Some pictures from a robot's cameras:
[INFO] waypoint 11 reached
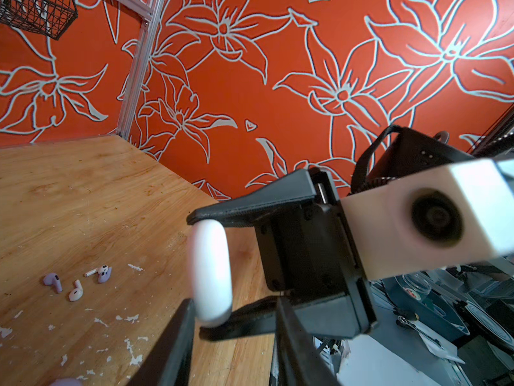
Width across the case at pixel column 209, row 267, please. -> about 1.9 cm
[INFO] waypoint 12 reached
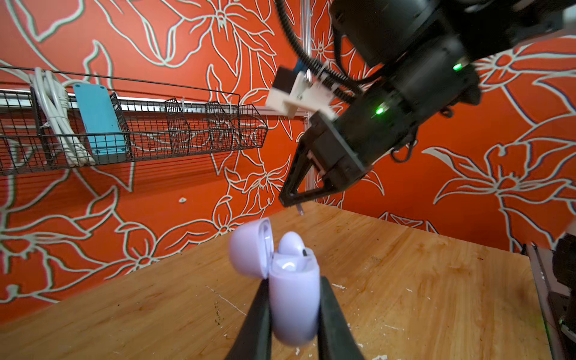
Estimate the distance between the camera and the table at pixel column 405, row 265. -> about 48.4 cm
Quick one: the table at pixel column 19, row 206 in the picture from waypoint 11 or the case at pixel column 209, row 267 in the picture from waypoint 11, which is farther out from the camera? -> the table
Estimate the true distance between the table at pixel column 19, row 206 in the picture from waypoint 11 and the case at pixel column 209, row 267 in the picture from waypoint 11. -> about 48.9 cm
